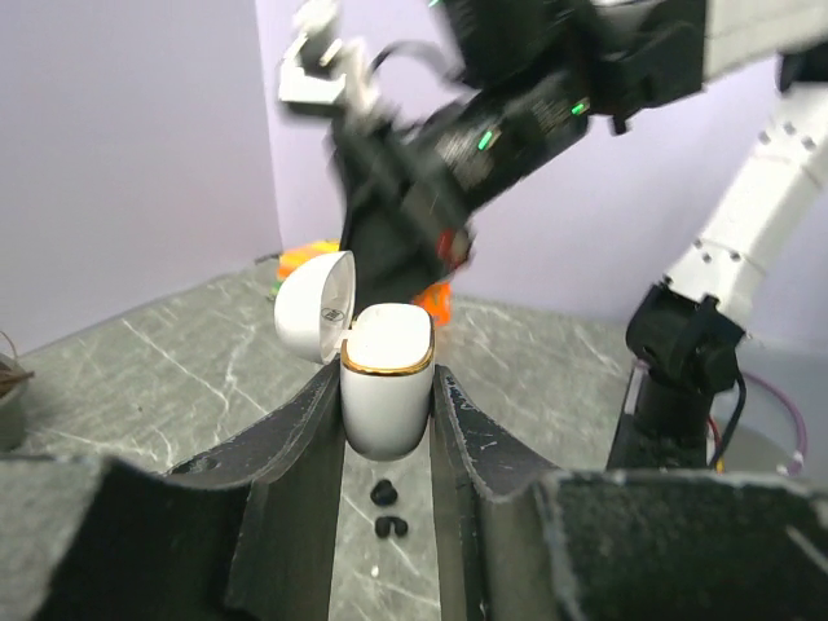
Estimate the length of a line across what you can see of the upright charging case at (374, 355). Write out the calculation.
True span ~ 5.3 cm
Opposite edges: (311, 260), (424, 432)
Apparent span = sqrt((424 - 311)**2 + (432 - 260)**2) = 206 px
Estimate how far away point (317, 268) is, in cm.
13.2
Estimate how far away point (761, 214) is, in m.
0.394
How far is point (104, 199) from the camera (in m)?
0.744
